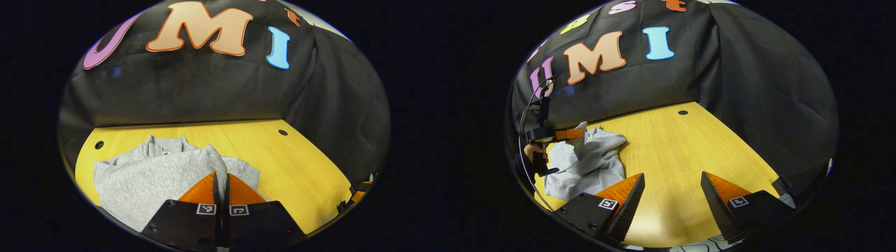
Query: What is the depth value of point (280, 143)?
Result: 410 mm.
Query: What is the depth value of point (282, 158)?
Result: 341 mm.
Query: What is the depth value of point (311, 81)?
Result: 485 mm.
Query: What is the depth value of point (136, 102)?
Result: 312 mm.
Query: What is the depth value of point (290, 168)?
Result: 301 mm.
